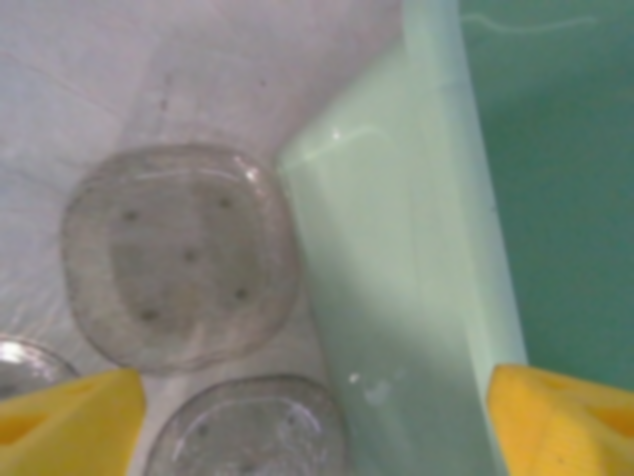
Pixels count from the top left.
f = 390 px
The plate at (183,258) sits 193 millimeters from the gripper's fingertips.
